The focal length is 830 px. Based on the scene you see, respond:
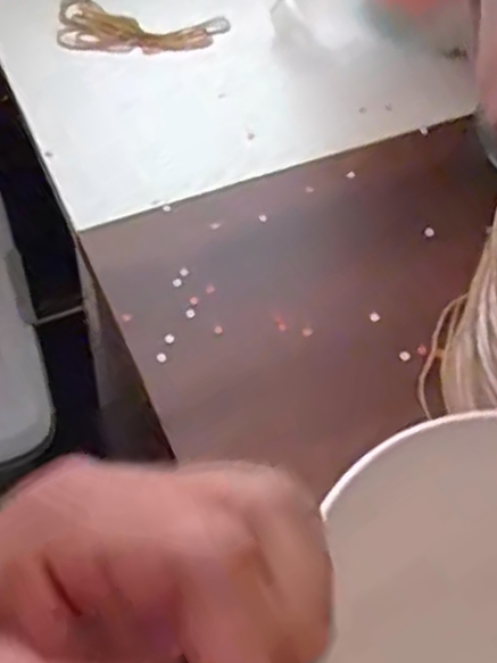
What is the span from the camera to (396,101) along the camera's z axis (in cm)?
61.1

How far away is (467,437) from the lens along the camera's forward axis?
323 millimetres

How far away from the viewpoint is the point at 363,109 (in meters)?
0.599

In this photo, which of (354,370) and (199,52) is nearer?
(354,370)

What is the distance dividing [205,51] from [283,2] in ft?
0.249

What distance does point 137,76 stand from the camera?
2.021 ft

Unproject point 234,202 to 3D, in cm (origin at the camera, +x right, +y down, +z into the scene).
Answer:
(-0.9, -8.6, 54.3)

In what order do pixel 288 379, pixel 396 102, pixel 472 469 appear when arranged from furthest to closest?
pixel 396 102 → pixel 288 379 → pixel 472 469

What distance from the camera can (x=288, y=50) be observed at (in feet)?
2.085

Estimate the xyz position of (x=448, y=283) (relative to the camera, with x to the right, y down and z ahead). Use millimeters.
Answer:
(120, -30, 509)

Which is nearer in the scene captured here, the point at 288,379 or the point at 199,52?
the point at 288,379

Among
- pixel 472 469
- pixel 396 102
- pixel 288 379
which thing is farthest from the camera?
pixel 396 102

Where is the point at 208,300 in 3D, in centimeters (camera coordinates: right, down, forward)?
(-2.4, -1.9, 49.6)

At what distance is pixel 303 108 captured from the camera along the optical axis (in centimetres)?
59.8

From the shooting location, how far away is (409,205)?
0.547 meters

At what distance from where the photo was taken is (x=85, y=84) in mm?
611

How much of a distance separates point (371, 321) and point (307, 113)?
0.184 m

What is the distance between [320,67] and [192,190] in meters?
0.161

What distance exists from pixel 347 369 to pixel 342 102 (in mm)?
225

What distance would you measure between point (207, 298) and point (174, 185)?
9.2 centimetres

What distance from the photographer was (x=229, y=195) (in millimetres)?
546

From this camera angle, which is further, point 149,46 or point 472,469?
point 149,46

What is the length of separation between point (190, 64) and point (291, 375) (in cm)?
28.7
